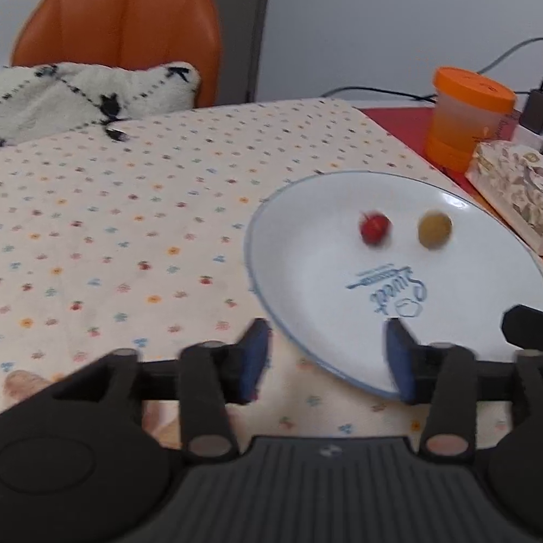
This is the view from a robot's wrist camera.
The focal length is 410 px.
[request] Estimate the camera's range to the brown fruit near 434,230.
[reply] 30.5 centimetres
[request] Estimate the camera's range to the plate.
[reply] 26.4 centimetres
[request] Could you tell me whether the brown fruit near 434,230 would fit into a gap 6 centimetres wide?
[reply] yes
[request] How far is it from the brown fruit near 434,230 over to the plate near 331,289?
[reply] 9.7 centimetres
